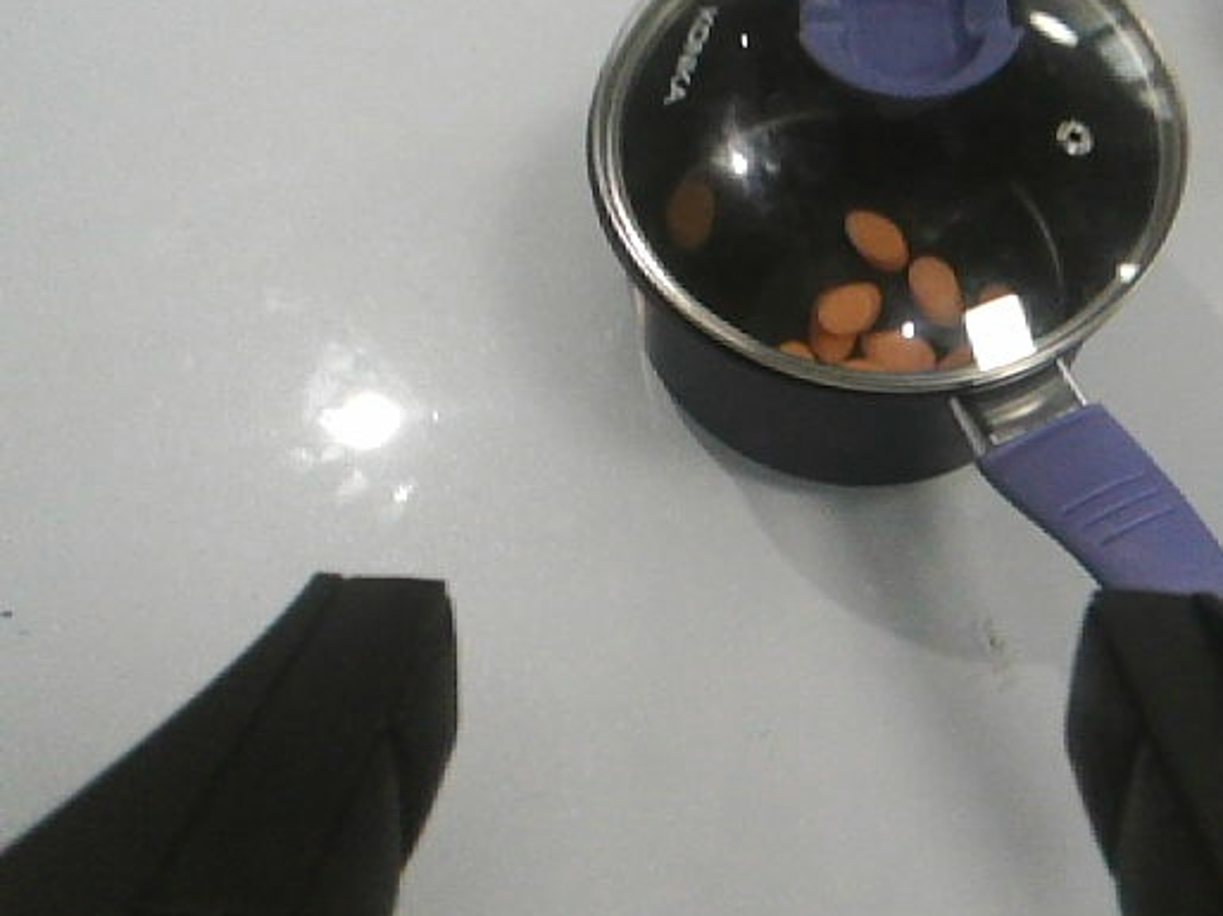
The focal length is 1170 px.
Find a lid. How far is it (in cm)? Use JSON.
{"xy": [969, 84], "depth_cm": 28.8}
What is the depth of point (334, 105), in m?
0.46
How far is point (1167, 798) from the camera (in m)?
0.09
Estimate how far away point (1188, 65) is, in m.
0.47
